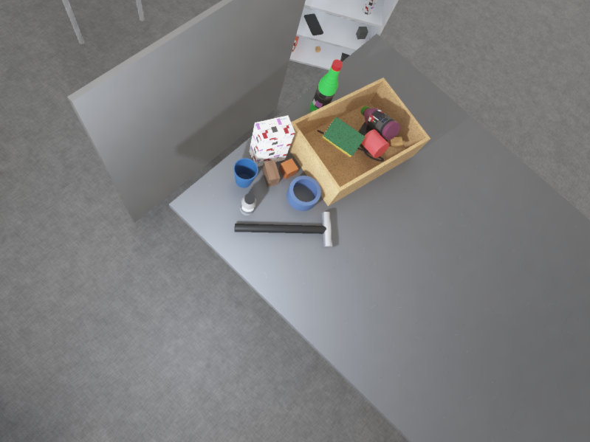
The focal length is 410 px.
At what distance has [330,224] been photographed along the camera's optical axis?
1263 millimetres

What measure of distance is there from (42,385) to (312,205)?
1.474 metres

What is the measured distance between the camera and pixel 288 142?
1.219 meters

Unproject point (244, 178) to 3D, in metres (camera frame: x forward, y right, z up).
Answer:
(1.277, -0.156, 0.134)

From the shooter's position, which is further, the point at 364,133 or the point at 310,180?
the point at 364,133

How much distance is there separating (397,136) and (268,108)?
1.116 meters

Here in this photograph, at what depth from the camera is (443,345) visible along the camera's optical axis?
4.047ft

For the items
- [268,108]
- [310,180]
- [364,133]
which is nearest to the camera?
[310,180]

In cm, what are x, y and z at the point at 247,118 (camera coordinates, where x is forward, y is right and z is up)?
(222.1, -26.0, 55.7)

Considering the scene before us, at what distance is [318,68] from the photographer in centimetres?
262.9

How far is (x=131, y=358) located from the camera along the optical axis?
1881mm

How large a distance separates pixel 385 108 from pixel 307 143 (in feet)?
1.217

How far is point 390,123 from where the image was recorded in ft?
4.197

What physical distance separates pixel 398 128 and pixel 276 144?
403mm

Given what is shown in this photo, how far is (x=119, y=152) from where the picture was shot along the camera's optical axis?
1.488 metres

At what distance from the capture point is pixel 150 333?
1931 millimetres

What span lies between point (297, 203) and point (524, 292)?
0.807 meters

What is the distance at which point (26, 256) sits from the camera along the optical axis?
1933mm

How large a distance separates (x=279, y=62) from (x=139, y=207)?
3.228ft

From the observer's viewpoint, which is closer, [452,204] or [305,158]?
[305,158]

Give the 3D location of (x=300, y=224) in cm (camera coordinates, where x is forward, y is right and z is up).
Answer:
(126.8, 1.6, -1.1)

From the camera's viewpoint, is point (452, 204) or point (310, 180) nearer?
point (310, 180)

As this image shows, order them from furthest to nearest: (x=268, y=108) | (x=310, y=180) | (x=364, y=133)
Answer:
(x=268, y=108), (x=364, y=133), (x=310, y=180)
